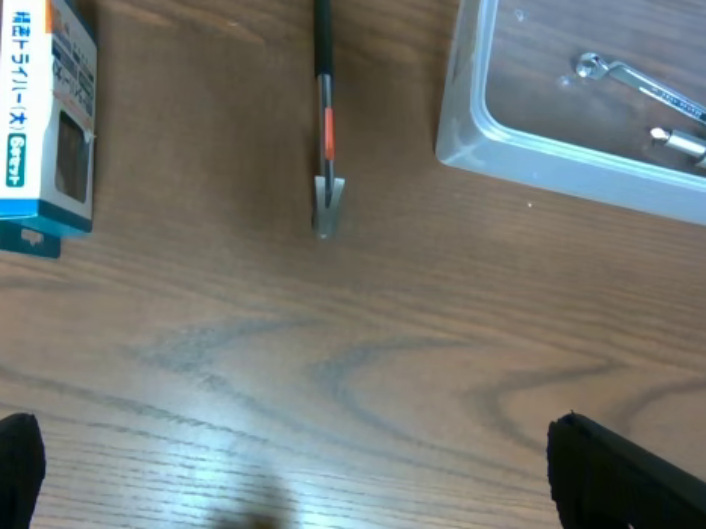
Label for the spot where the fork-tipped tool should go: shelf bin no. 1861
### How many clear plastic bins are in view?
Just one

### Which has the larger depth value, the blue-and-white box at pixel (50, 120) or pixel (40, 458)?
blue-and-white box at pixel (50, 120)

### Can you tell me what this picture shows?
A wooden surface seen from above, with a tool that has a black handle and a forked metal tip, a box with Japanese writing on it, and a clear plastic container with metal tools in it, while dark gripper fingers show at the bottom corners.

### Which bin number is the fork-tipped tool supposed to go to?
It should go to bin no. 1861.

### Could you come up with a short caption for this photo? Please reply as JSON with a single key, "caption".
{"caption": "Hand tools and packaging on a wood-grain tabletop"}

